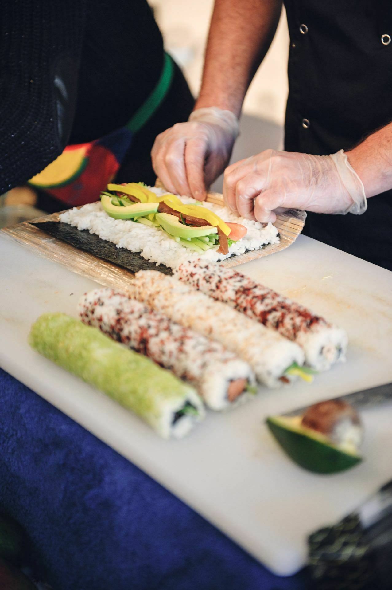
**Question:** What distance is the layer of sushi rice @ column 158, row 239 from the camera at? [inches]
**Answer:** 33.5

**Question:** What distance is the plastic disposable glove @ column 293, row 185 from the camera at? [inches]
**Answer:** 33.0

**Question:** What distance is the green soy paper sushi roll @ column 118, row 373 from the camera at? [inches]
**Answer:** 22.3

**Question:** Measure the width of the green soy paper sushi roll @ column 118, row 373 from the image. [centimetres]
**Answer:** 3.7

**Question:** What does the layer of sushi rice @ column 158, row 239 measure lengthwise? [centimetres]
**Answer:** 24.0

